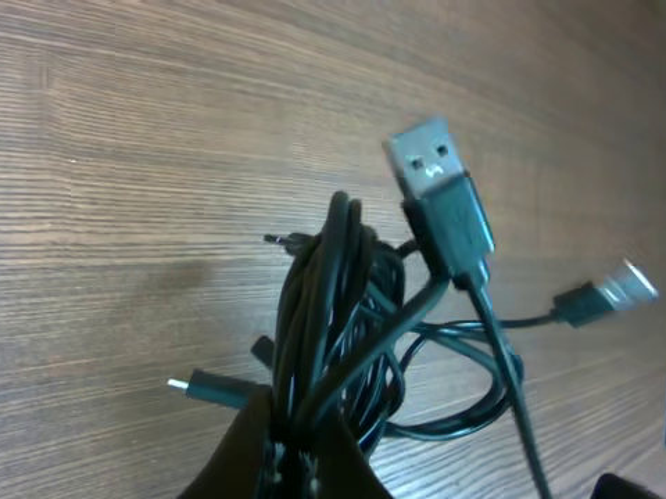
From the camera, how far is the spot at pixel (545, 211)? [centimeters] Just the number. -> 48.6
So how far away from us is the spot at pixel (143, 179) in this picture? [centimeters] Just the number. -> 22.5
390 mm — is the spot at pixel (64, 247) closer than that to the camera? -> yes
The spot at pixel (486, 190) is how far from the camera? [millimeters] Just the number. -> 419
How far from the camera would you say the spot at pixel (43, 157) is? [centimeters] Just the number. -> 19.6
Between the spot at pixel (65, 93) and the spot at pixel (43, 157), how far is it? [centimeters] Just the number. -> 3.3
